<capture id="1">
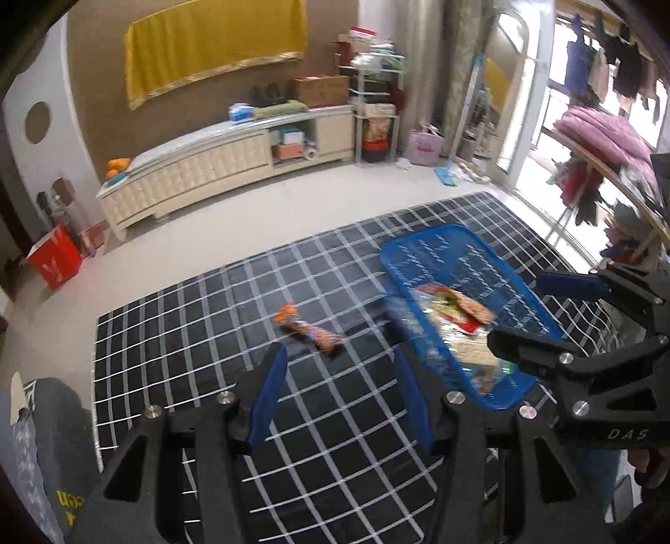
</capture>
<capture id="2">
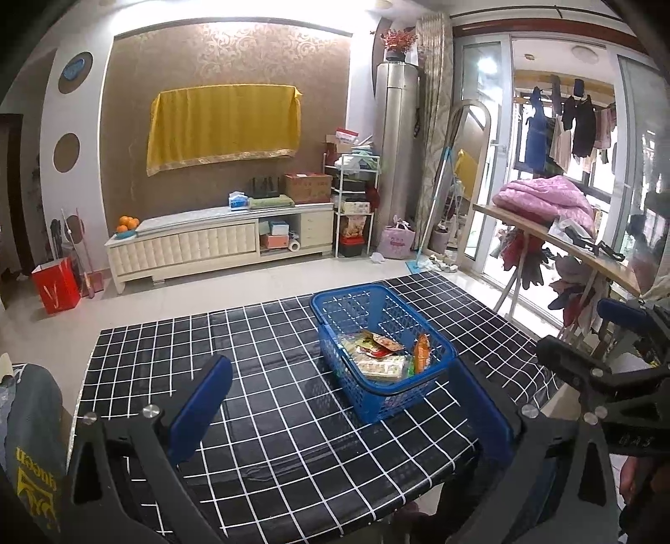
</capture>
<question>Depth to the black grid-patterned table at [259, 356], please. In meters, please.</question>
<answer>0.512</answer>
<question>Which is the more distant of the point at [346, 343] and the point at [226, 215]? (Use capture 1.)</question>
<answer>point at [226, 215]</answer>
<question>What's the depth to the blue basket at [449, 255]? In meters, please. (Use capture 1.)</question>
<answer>0.408</answer>
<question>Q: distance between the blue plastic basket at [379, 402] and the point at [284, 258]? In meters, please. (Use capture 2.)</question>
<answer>1.693</answer>
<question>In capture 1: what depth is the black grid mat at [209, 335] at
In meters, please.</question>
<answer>0.389</answer>
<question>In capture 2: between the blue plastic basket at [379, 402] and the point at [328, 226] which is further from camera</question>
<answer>point at [328, 226]</answer>
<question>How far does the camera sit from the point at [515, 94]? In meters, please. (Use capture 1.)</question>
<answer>1.097</answer>
